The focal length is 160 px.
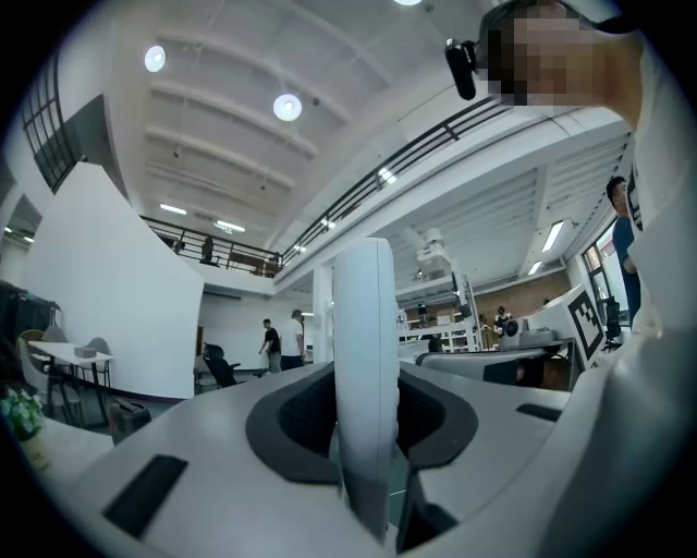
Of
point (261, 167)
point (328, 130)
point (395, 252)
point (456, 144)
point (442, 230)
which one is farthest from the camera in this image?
point (261, 167)

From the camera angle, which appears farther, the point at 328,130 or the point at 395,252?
the point at 328,130

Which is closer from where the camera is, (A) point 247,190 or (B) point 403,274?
(B) point 403,274

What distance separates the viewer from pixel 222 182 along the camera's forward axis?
4.75 m

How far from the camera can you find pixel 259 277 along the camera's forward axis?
4.58 meters

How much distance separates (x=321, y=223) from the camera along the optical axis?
3.92 m

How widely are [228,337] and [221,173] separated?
5.71 m

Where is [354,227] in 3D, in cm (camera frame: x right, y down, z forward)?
(0.5, -79.9, 249.9)

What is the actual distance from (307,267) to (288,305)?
11.025 feet

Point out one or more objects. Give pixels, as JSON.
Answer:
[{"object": "remote", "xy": [365, 350]}]

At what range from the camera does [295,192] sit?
5.68 m

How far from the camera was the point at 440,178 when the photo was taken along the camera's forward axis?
5.167 feet

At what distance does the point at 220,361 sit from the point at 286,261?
4.26 m

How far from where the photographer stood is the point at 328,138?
4.28 m

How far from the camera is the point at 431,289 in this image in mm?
1711

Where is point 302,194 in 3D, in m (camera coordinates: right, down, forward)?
(-1.845, -2.981, 5.331)

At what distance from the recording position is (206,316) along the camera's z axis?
3902mm

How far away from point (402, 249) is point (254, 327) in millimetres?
5182
